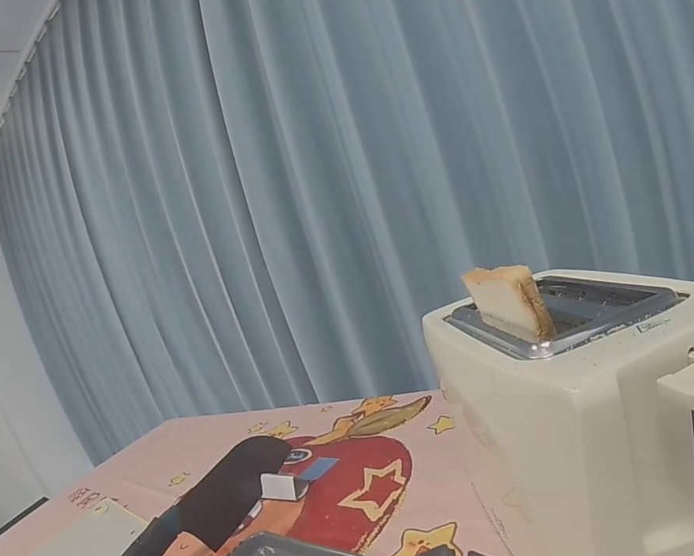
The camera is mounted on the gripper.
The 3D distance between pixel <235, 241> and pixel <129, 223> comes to 0.7 m.
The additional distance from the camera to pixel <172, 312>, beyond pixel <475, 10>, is 0.9 m.
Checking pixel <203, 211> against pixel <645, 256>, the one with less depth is pixel <645, 256>.
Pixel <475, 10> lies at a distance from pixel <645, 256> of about 0.7 m.
